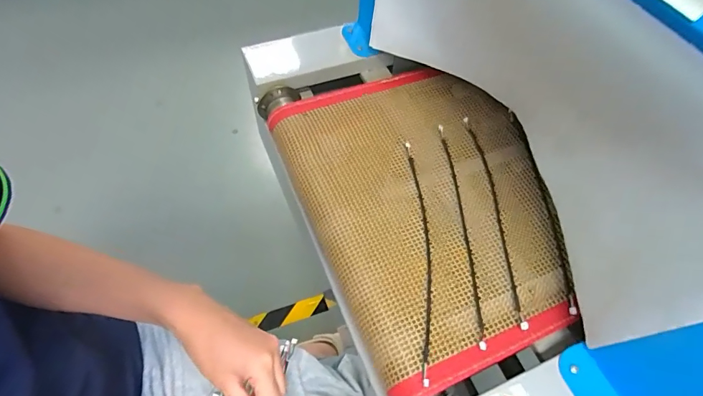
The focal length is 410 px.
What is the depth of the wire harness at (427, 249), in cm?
44.6
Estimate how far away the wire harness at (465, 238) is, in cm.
46.7
